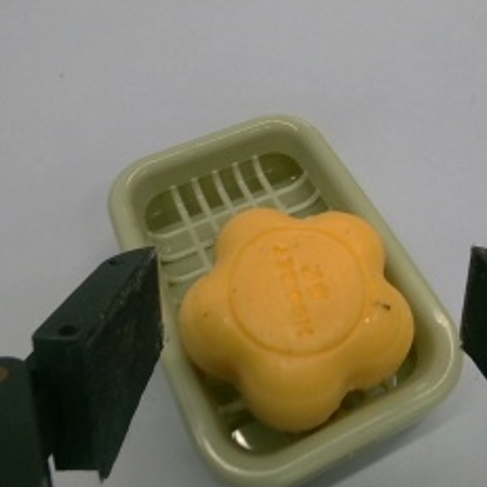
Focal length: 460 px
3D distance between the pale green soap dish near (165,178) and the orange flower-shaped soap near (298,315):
3 inches
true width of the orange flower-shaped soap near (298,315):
2 inches
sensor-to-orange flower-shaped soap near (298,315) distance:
5 inches
